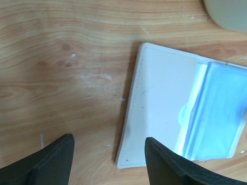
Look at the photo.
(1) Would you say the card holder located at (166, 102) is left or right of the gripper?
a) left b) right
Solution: b
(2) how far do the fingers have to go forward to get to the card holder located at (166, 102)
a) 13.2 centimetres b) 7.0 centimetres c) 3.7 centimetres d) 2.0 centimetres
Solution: c
